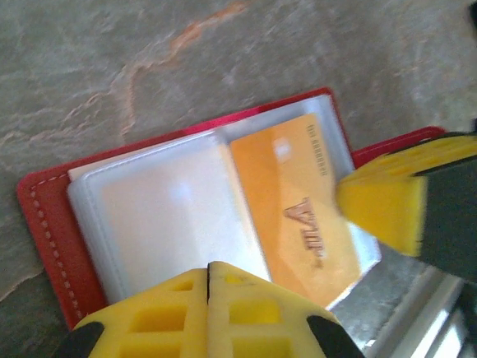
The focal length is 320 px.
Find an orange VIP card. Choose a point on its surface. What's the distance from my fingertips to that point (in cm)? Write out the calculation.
Where the fingertips would meet: at (213, 281), depth ≈ 9.4 cm
Orange VIP card: at (284, 166), depth ≈ 14.0 cm
Forward = object depth − fingertip depth = 14.0 − 9.4 = 4.6 cm
Right of the fingertips ≈ 3.1 cm
Down from the fingertips ≈ -3.2 cm
Distance = √(forward² + right² + down²) = √(4.6² + 3.1² + (-3.2)²) = 6.4 cm
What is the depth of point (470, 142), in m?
0.141
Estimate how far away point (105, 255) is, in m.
0.091
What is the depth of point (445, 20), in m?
0.347
